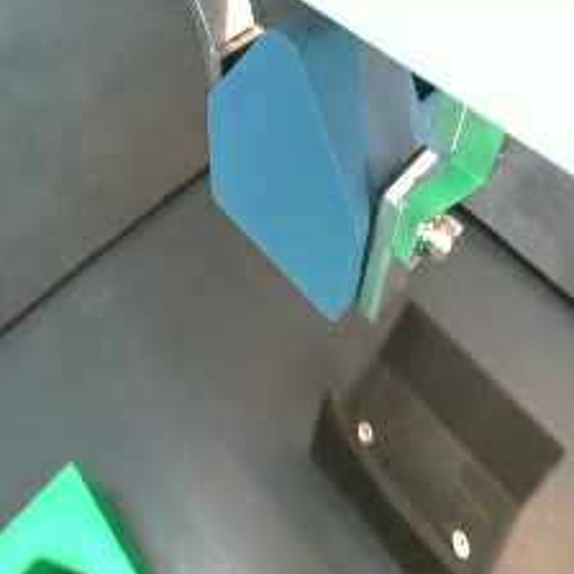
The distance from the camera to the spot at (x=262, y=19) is 15.8 inches.
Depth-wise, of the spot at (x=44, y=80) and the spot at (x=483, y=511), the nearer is the spot at (x=483, y=511).
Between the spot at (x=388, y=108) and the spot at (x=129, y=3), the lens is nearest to the spot at (x=388, y=108).
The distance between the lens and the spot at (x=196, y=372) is 11.7 inches.
